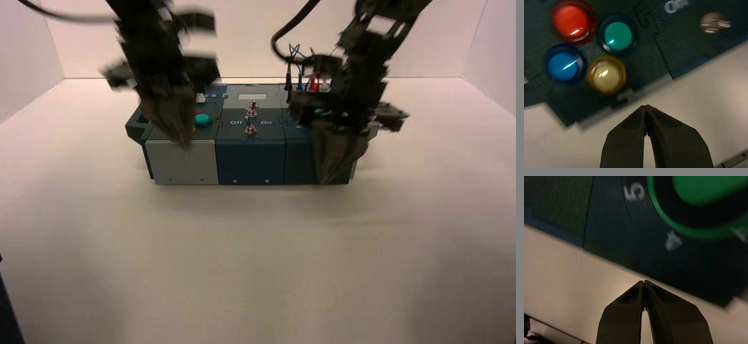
1. Find the distance between the surface at [570, 281] and the surface at [551, 312]. Tell me briefly.
Roughly 10.4cm in a straight line.
2. Identify whichever of the surface at [679, 333] and the surface at [570, 281] lies farther from the camera. Tell me briefly.
The surface at [570, 281], it's more distant.
3. How far is the surface at [679, 333] located from the surface at [671, 321]? Tell me briefly.
Straight line: 0.6cm.
4. From where this photo was taken, how far away is the surface at [637, 309]? Tell me briefly.
Somewhere near 8.3cm.
5. What's the depth to the surface at [608, 285]? Tell me briefly.
Close to 22.4cm.
